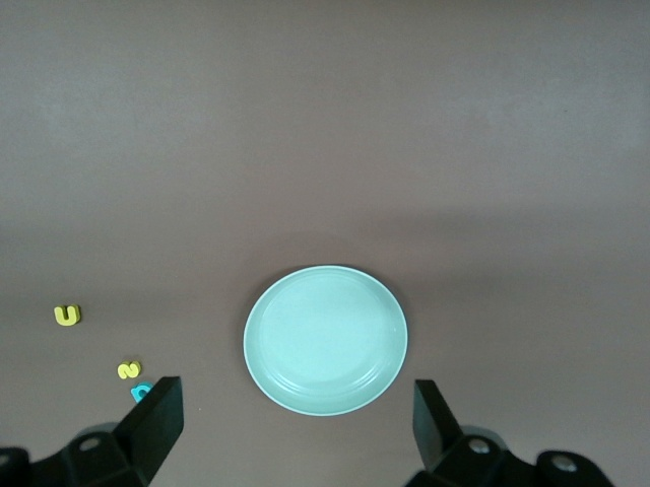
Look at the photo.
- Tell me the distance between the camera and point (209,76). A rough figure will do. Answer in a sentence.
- Point (209,76) sits about 42 cm away.
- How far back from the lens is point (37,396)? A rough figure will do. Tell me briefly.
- About 49 cm from the camera.
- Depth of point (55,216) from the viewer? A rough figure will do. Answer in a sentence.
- I'd say 44 cm.
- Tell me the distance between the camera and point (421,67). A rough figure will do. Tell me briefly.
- 44 cm, roughly.
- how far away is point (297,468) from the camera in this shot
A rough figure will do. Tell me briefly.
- Approximately 54 cm.
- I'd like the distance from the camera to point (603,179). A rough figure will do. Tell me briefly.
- Looks like 48 cm.
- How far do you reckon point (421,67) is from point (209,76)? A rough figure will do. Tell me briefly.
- 23 cm or so.
